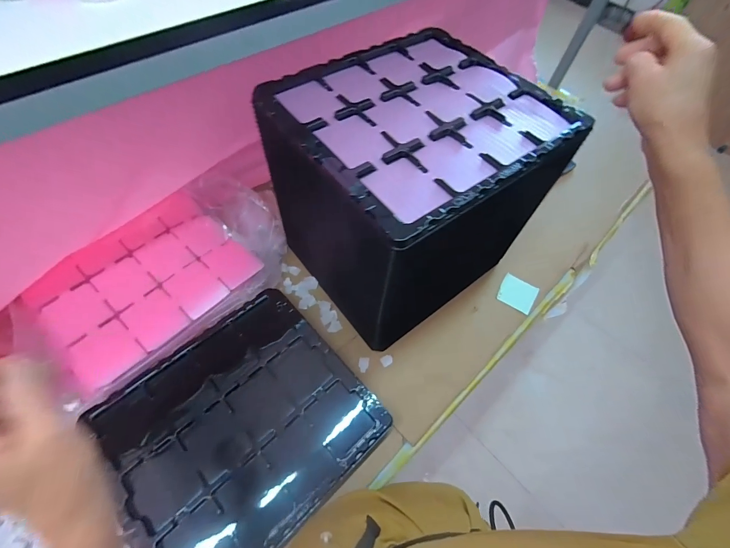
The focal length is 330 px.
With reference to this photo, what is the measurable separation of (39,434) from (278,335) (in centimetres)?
38.5

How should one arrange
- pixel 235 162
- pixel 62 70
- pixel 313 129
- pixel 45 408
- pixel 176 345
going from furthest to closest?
pixel 235 162
pixel 176 345
pixel 313 129
pixel 62 70
pixel 45 408

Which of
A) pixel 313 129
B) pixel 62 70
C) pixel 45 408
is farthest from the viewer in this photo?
pixel 313 129

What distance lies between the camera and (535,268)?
74.6 cm

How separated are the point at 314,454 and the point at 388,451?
0.128m

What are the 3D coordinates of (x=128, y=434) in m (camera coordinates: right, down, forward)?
(-0.370, 0.251, 0.519)

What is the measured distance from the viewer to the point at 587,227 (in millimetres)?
795

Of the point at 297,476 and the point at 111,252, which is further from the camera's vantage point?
the point at 111,252

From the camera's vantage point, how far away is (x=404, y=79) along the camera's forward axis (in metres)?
0.513

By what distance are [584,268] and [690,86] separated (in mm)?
583

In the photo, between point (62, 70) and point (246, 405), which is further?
point (246, 405)

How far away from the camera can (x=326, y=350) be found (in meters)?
0.594

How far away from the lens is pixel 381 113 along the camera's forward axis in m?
0.468

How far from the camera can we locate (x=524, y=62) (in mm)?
1070

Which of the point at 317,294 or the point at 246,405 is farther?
the point at 317,294

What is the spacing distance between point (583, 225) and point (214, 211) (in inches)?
33.18

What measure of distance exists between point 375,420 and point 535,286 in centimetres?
46.1

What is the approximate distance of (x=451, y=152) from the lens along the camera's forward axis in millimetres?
439

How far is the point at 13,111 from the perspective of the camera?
0.297 metres

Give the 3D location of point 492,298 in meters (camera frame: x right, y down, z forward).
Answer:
(0.275, 0.052, 0.718)

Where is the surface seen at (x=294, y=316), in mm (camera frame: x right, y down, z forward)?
(-132, 80, 626)

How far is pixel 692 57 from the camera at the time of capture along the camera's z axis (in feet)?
0.942

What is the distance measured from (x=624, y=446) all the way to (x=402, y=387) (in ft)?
3.697
